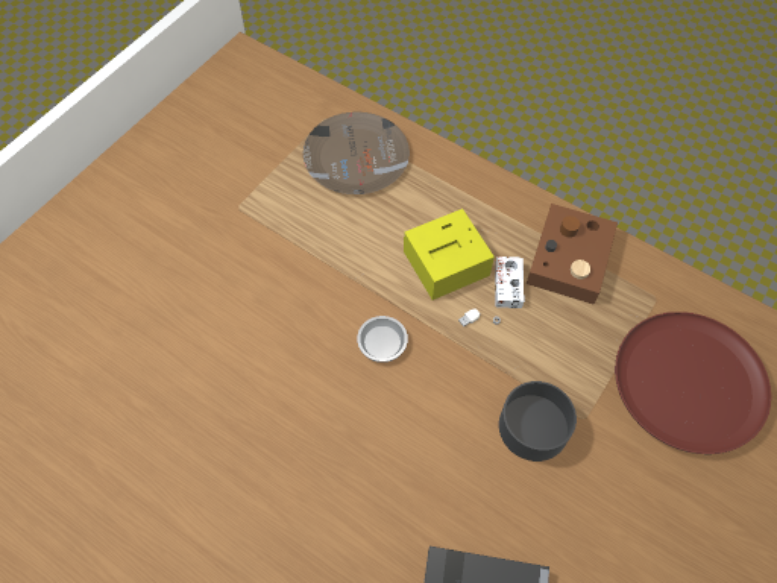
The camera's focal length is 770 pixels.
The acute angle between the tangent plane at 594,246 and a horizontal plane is 0 degrees.
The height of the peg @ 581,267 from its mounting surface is 0.8 centimetres.
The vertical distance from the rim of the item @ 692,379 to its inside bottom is 1.3 centimetres.
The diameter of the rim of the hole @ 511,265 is 1.8 centimetres.
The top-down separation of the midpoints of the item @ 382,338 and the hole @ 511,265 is 21.4 centimetres.
